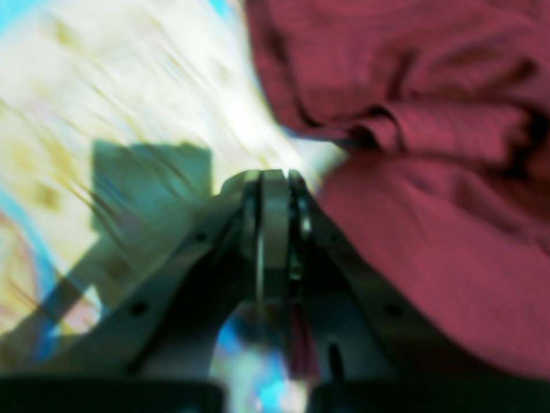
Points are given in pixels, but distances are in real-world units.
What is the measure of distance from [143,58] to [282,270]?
82 mm

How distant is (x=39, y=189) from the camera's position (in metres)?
0.102

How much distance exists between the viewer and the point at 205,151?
0.108 metres

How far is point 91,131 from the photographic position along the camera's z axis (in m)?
0.103

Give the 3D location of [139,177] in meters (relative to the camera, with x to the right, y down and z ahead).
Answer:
(-0.046, -0.010, 0.106)

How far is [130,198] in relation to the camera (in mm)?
106

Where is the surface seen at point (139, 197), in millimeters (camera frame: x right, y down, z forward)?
(-47, -3, 106)

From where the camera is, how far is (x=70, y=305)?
0.346 feet

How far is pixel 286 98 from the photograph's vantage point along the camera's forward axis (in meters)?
0.112

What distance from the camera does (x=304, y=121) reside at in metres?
0.114

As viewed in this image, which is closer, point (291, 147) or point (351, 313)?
point (351, 313)

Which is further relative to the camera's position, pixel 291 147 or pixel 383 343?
pixel 291 147

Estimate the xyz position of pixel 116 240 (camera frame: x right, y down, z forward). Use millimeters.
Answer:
(-55, 12, 106)

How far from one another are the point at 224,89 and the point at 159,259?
2.48 inches

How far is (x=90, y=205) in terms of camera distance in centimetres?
10.4

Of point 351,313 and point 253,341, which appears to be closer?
point 351,313

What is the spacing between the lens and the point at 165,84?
10.4cm

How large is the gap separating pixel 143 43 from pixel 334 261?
9.2 cm

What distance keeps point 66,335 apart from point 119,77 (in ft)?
0.294

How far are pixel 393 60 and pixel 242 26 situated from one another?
58 millimetres

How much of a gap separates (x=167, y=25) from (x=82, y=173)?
0.056 meters
